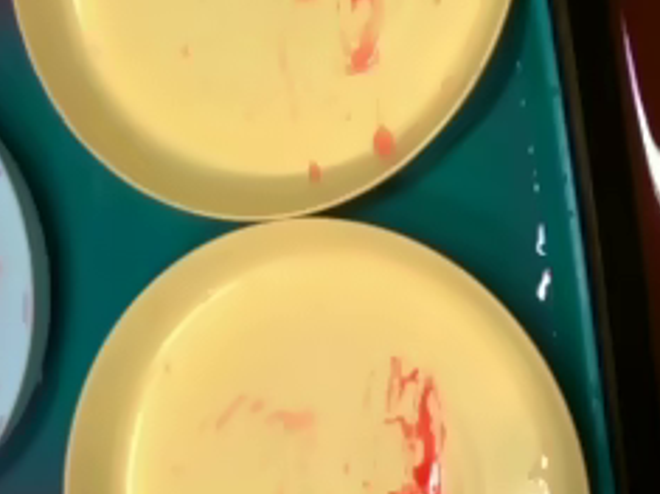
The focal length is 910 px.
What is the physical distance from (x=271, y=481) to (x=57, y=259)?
0.412 ft

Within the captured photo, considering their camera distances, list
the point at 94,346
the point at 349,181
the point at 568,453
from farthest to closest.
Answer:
the point at 94,346 → the point at 349,181 → the point at 568,453

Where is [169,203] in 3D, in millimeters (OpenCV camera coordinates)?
(-54, -15, 317)

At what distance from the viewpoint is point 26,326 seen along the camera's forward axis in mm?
352

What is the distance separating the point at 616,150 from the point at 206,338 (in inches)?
5.99

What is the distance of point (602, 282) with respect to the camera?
10.13 inches

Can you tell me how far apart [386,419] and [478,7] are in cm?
13.4

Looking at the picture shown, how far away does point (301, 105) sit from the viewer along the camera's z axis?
31.2 cm

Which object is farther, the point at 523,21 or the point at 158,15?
the point at 158,15

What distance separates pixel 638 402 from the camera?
268 millimetres

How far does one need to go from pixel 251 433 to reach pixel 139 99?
4.94 inches

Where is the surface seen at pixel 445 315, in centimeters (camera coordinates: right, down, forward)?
(3.6, 2.2, 28.3)

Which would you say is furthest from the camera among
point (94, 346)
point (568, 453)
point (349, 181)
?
point (94, 346)

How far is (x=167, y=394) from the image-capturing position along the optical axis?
12.93 inches

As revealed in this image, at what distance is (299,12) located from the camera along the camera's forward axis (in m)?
0.310

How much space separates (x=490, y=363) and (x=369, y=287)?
47 millimetres

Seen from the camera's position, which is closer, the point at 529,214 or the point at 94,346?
the point at 529,214

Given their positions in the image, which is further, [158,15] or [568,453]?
[158,15]

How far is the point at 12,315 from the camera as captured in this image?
367 mm

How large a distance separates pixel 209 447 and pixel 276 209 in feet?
0.289

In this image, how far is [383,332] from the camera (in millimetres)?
296

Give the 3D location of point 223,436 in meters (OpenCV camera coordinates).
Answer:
(-0.036, 0.066, 0.321)

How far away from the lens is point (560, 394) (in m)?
0.255
